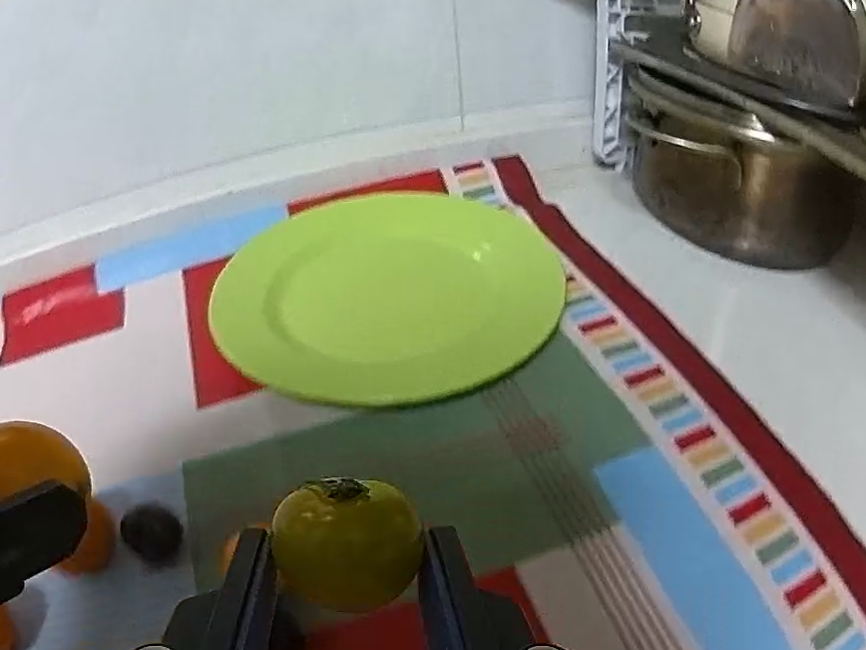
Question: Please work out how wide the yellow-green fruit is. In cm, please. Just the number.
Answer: 3

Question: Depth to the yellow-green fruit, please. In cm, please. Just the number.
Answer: 11

